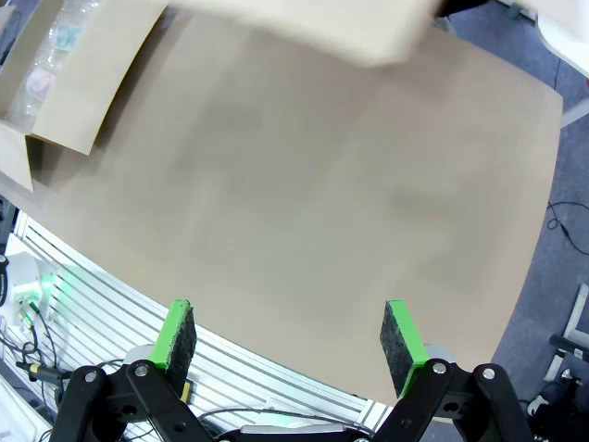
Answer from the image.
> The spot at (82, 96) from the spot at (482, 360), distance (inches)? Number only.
30.5
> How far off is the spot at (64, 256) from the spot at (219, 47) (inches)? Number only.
24.0
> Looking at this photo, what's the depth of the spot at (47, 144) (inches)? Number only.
21.8
